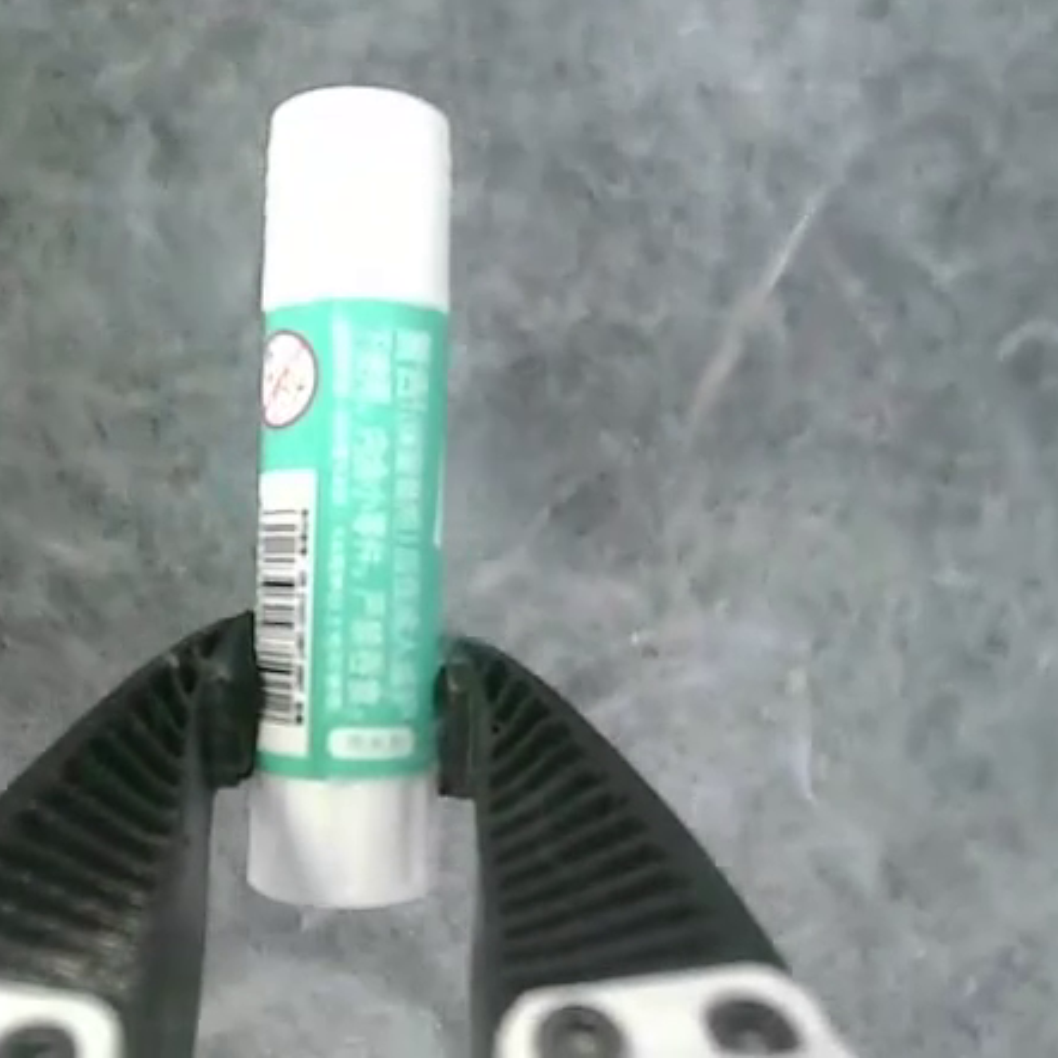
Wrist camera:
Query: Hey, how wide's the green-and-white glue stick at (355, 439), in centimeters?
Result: 2.2 centimeters.
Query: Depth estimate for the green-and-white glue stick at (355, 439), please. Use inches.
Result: 4.8 inches.
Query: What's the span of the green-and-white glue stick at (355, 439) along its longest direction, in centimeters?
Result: 9.3 centimeters.
